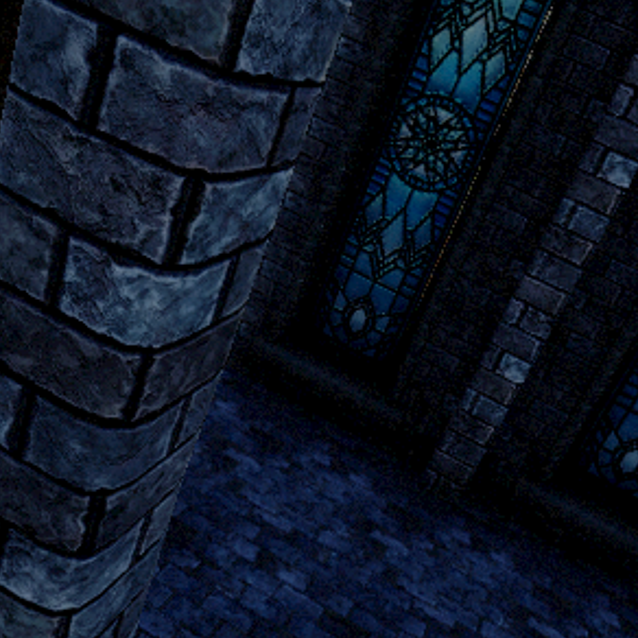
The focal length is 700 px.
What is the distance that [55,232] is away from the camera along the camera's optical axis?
1515 millimetres

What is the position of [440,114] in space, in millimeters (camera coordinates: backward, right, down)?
(-6269, 1135, -1878)

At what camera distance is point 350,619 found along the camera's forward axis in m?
5.22

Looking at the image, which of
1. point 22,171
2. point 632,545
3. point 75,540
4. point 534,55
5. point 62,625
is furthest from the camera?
point 632,545

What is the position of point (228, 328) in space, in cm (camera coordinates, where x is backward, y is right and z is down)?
(-186, -22, 2)

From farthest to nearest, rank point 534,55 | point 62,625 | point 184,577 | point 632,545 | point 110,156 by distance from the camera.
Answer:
point 632,545 → point 534,55 → point 184,577 → point 62,625 → point 110,156

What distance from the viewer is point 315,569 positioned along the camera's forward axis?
555 centimetres

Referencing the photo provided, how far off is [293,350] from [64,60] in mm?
5939

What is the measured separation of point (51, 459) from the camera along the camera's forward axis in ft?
5.61

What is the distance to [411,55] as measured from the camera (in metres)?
6.22

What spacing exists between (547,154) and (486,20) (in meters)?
1.28

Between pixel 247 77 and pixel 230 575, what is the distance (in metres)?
4.57

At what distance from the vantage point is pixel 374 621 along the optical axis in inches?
208

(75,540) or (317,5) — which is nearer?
(317,5)

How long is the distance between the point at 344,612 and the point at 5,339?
4.29m

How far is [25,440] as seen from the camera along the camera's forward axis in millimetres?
1725

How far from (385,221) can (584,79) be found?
2236 millimetres

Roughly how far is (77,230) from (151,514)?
91 cm

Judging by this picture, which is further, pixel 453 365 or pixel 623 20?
pixel 453 365

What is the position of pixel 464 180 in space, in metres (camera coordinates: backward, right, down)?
(-6.35, 1.37, -1.30)

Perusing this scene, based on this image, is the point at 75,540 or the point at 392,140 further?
the point at 392,140

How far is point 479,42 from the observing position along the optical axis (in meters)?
5.95

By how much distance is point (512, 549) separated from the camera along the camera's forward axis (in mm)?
6506
